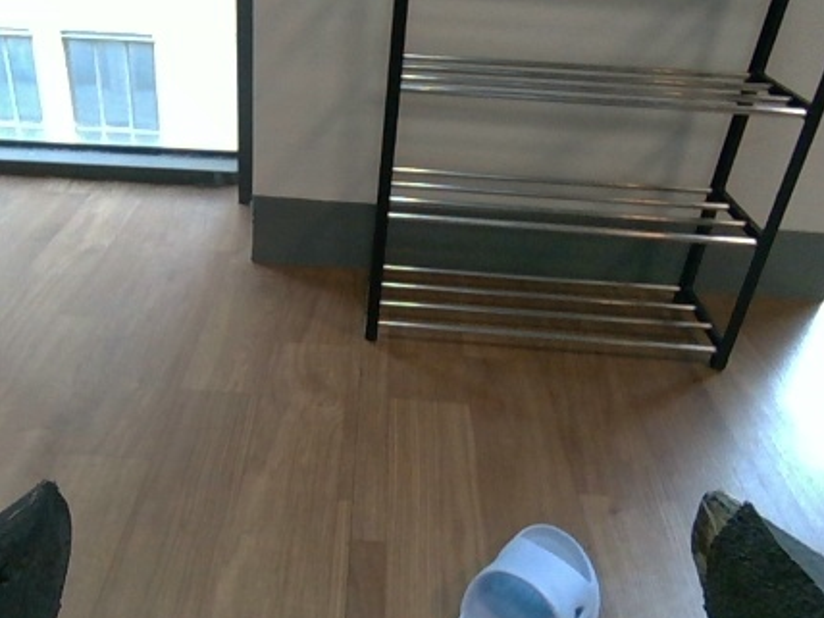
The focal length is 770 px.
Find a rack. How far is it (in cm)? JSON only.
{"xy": [411, 299], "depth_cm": 117.6}
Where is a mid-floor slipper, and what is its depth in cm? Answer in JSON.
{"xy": [530, 607], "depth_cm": 64.1}
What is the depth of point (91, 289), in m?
1.210
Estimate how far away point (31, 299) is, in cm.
118.9
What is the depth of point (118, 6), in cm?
158.5
